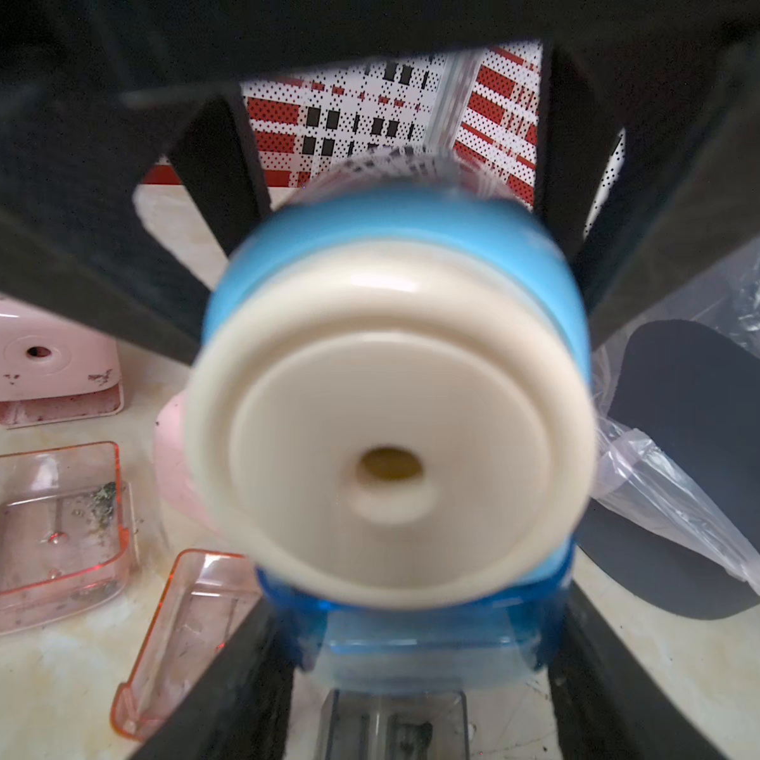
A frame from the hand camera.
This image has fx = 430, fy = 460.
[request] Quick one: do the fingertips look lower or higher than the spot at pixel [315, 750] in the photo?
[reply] higher
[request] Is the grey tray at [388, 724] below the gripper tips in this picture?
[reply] yes
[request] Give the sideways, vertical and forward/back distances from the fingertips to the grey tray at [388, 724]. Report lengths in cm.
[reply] 1.3 centimetres to the left, 12.1 centimetres down and 3.9 centimetres forward
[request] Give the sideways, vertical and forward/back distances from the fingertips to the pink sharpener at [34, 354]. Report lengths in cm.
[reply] 17.2 centimetres to the left, 1.0 centimetres up and 10.9 centimetres forward
